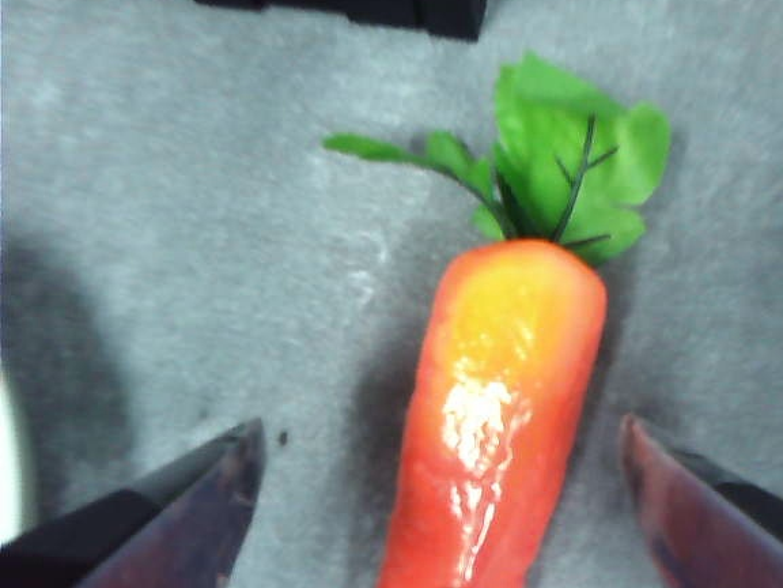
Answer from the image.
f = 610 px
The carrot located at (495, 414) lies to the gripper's right.
